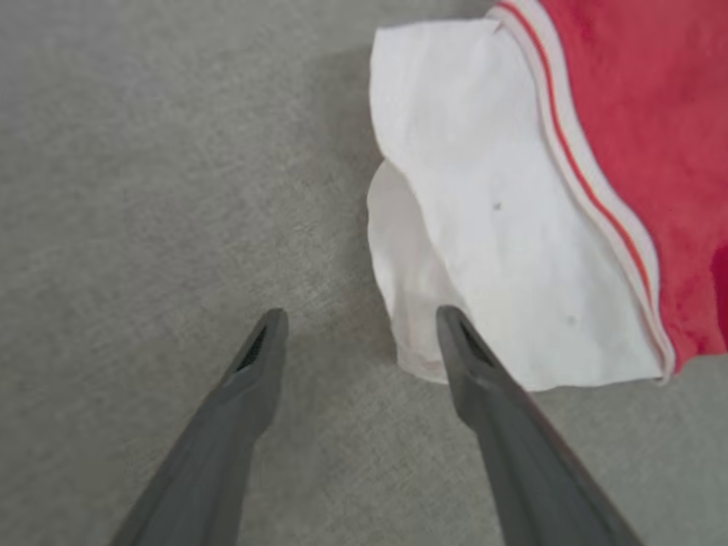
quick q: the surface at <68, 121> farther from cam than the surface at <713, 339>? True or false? False
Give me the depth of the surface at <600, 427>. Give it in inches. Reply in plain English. 6.2 inches, roughly.
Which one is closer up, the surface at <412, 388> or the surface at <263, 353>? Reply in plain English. That's the surface at <263, 353>.
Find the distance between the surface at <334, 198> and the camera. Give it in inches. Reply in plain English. 6.1 inches or so.
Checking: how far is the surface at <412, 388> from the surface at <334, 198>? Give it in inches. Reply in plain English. approx 3.2 inches
